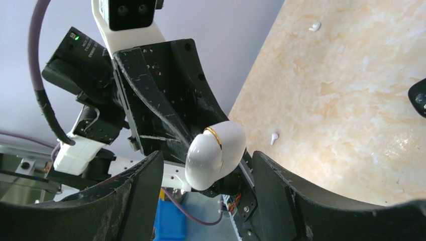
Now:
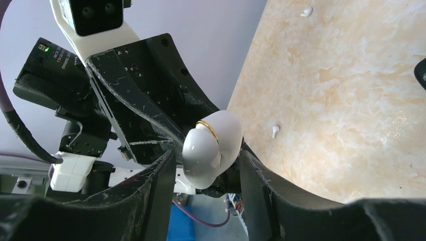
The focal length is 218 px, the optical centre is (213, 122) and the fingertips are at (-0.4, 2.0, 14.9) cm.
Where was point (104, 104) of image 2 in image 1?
[123, 96]
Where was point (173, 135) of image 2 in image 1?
[181, 136]
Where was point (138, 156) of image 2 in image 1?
[145, 149]
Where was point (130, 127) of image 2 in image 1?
[143, 120]
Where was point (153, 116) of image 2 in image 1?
[166, 115]
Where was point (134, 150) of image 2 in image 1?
[143, 142]
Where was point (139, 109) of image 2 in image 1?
[154, 107]
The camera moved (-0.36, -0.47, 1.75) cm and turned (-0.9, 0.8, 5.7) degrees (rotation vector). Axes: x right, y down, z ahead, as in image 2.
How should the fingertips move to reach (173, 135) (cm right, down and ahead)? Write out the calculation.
In image 1: (181, 136)
Lens distortion: small
Without the rotation = (181, 136) rotated by (0.9, -0.8, -5.7) degrees = (179, 136)
Parallax in x = 179 - 173 = 6 px, too small to triangulate
Estimated depth ≈ 15.6 cm
Right of the camera = (x - centre x) × depth / focal length = (173 - 213) × 15.6 / 218 = -2.9 cm
Down from the camera = (y - centre y) × depth / focal length = (135 - 122) × 15.6 / 218 = 0.9 cm
From the fingertips = (right, down, depth) - fingertips = (-2.9, 0.9, 15.6) - (-0.4, 2.0, 14.9) = (-2.5, -1.1, 0.7) cm
Would the fingertips close on that exact spot? maybe
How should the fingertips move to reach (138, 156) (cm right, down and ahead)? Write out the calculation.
In image 1: (145, 149)
Lens distortion: small
Without the rotation = (145, 149) rotated by (0.9, -0.8, -5.7) degrees = (145, 152)
Parallax in x = 145 - 138 = 7 px, too small to triangulate
Estimated depth ≈ 19.0 cm
Right of the camera = (x - centre x) × depth / focal length = (138 - 213) × 19.0 / 218 = -6.5 cm
Down from the camera = (y - centre y) × depth / focal length = (156 - 122) × 19.0 / 218 = 3.0 cm
From the fingertips = (right, down, depth) - fingertips = (-6.5, 3.0, 19.0) - (-0.4, 2.0, 14.9) = (-6.1, 1.0, 4.1) cm
Would the fingertips close on that exact spot? no
